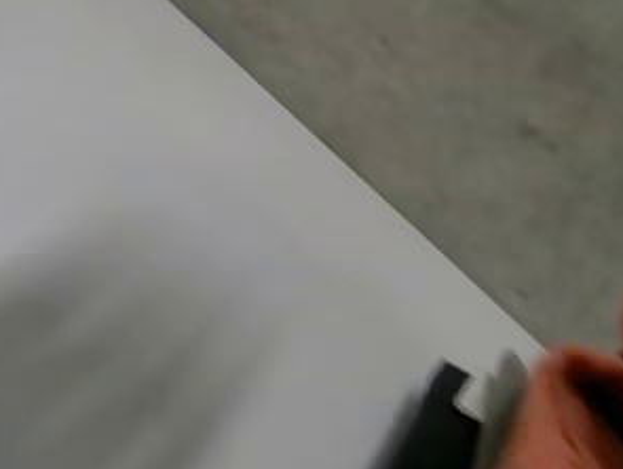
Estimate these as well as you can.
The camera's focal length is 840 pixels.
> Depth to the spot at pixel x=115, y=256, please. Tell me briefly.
Looks like 0.336 meters.
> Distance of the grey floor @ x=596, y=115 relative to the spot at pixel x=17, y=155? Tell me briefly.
Straight line: 0.400 meters.
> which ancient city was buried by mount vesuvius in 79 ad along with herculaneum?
that was pompeii, in what's now italy.
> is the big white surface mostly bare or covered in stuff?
it's mostly bare, with just a few things down in the bottom right corner.
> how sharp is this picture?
it's pretty blurry, especially around the things in the bottom right corner.
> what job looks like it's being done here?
it's hard to say for sure, but it may be handling the orange-red item at the edge of the white surface.
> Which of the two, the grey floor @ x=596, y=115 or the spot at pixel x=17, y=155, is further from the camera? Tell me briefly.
I think the grey floor @ x=596, y=115.
